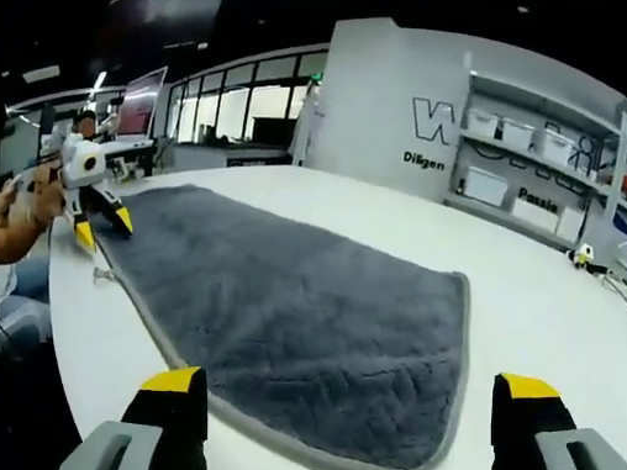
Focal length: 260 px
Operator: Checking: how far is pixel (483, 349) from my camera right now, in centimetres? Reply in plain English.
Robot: Pixel (483, 349) sits 20.9 cm from the camera.
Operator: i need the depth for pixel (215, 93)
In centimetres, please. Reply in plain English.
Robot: Pixel (215, 93) is at a depth of 488.4 cm.
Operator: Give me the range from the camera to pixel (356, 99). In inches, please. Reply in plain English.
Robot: Pixel (356, 99) sits 106.3 in from the camera.
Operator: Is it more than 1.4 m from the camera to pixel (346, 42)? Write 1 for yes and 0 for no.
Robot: 1
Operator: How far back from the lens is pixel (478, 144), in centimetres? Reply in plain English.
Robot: The distance from the camera to pixel (478, 144) is 214.4 cm.
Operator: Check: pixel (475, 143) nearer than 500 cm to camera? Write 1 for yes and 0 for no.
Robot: 1
